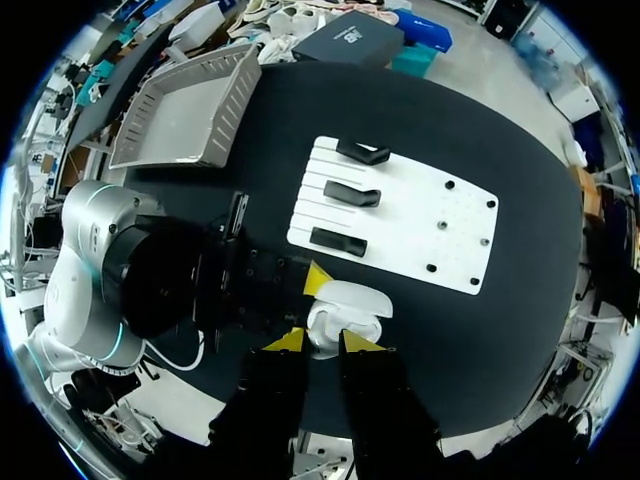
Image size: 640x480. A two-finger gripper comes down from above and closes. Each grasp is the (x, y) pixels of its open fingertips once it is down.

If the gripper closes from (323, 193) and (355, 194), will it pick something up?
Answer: No

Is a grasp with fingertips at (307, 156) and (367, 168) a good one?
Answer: No

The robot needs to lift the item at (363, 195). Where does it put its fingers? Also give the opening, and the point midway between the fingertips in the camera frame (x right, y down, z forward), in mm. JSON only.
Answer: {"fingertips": [[347, 213], [355, 181]], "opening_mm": 43, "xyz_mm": [35, -70, 264]}

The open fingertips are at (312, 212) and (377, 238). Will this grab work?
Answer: No

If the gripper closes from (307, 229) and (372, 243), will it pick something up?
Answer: Yes

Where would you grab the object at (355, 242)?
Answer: [[334, 256], [343, 225]]

